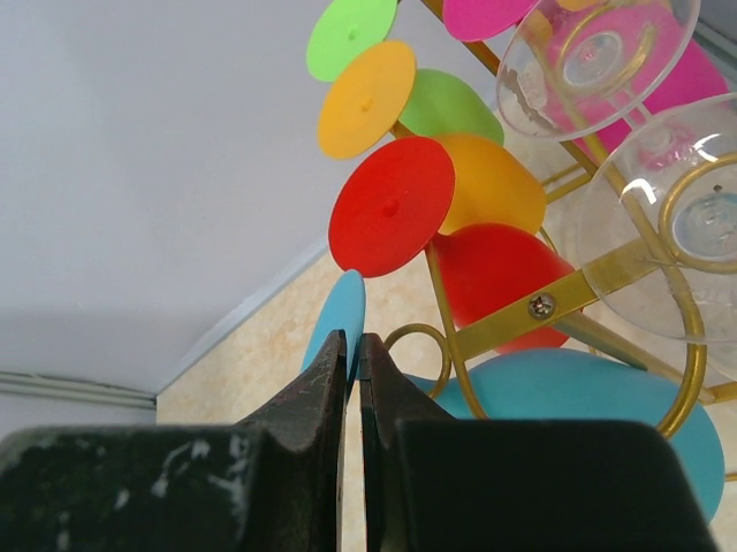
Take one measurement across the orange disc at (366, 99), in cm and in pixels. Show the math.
Physical span ≈ 7.2 cm
Endpoints: (326, 154), (408, 44)
Apparent span = √((408 - 326)² + (154 - 44)²) = 137 px
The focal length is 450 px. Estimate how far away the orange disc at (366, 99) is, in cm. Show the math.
Distance from the camera = focal length × physical span / apparent span = 450 × 7.2 / 137 = 23.6 cm
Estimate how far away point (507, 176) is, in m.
0.288
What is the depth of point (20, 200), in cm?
60.5
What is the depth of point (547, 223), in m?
0.523
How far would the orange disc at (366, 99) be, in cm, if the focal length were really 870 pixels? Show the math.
Distance from the camera = focal length × physical span / apparent span = 870 × 7.2 / 137 = 45.7 cm
